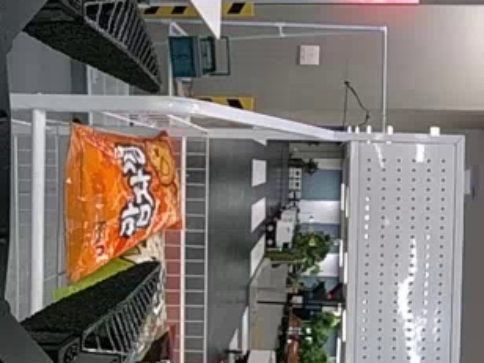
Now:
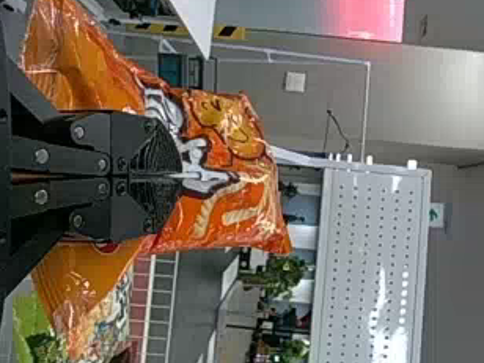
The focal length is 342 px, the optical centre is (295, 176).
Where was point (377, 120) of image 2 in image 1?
[397, 87]
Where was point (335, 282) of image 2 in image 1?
[368, 258]
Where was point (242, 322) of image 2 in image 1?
[273, 298]
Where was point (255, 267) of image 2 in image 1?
[281, 245]
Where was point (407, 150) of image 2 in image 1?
[429, 116]
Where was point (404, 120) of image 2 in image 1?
[426, 85]
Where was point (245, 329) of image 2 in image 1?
[277, 304]
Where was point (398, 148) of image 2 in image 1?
[418, 115]
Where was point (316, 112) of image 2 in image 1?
[333, 84]
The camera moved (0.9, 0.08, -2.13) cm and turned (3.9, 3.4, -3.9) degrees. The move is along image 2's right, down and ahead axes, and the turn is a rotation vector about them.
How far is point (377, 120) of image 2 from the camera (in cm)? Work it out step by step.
Same point in image 1: (397, 87)
Lens distortion: small
Without the rotation = (397, 87) rotated by (-3.9, -3.4, 3.9) degrees = (379, 119)
Disparity in x = 379 - 377 = 2 px, too small to triangulate
Estimated depth ≈ 223.3 cm
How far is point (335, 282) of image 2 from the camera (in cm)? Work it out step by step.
Same point in image 1: (368, 258)
Lens distortion: small
Without the rotation = (368, 258) rotated by (-3.9, -3.4, 3.9) degrees = (342, 286)
Disparity in x = 342 - 335 = 7 px, too small to triangulate
Estimated depth ≈ 59.2 cm
